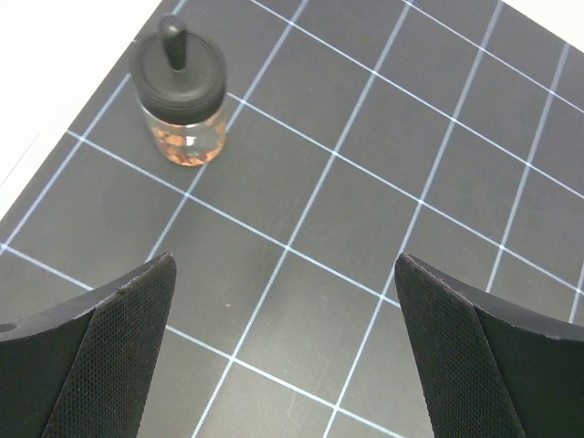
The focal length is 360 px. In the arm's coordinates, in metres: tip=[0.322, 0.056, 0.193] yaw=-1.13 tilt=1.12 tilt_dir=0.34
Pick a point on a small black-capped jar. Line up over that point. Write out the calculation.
Small black-capped jar: at (177, 68)
Going straight down, the gripper lands at: (246, 286)
Gap right in the image ≈ -0.058 m
Gap up in the image ≈ 0.130 m
Image right, in the arm's axes = (cos(yaw), sin(yaw)) = (cos(-1.13), sin(-1.13)) = (0.427, -0.904)
Image up, in the arm's axes = (-sin(yaw), cos(yaw)) = (0.904, 0.427)
Move = gap right × image right + gap up × image up = -0.058 × (0.427, -0.904) + 0.130 × (0.904, 0.427) = (0.093, 0.108) m
Target = tip + move = (0.322, 0.056) + (0.093, 0.108) = (0.415, 0.164) m
Distance to move = √(0.093² + 0.108²) = 0.143 m
Lined up to begin with (within 0.02 m)? 0.143 ≥ 0.02, so no
